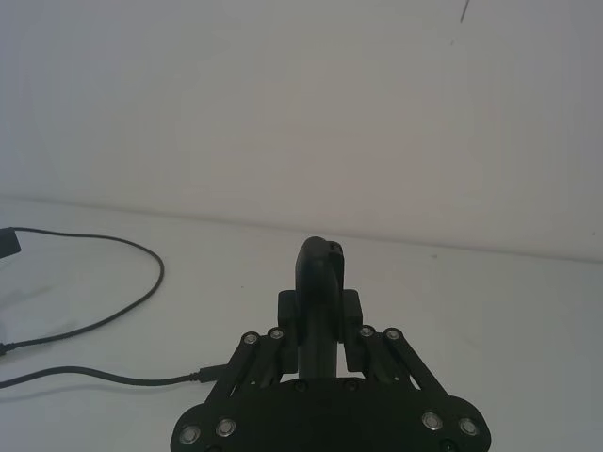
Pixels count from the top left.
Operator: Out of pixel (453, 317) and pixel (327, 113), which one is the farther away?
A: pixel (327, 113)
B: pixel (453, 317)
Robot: A
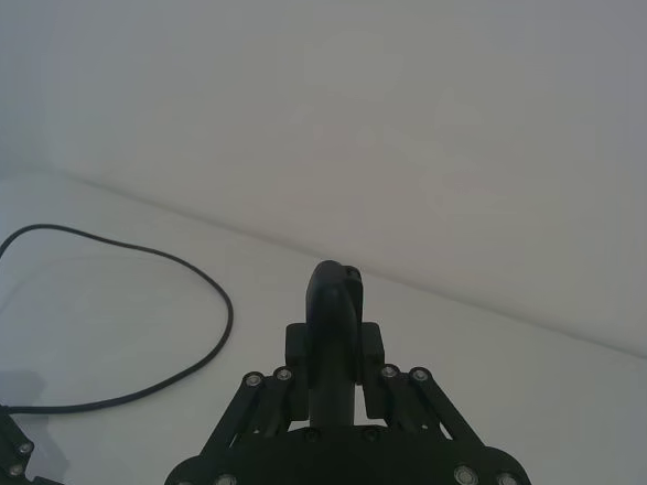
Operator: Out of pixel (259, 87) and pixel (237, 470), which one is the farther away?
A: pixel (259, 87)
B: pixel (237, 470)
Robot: A
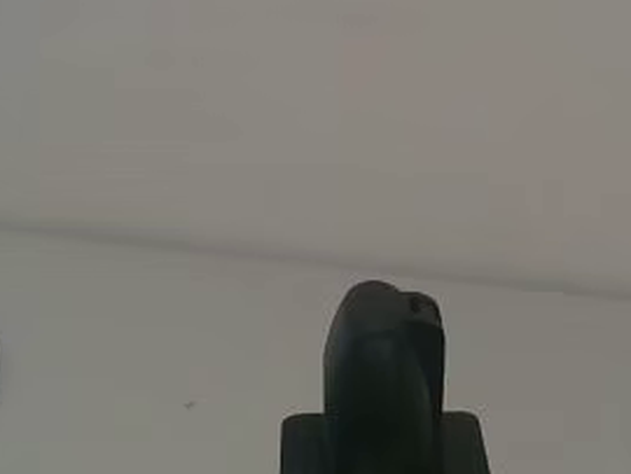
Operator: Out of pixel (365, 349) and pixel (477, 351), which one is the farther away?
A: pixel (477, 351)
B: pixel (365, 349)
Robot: A
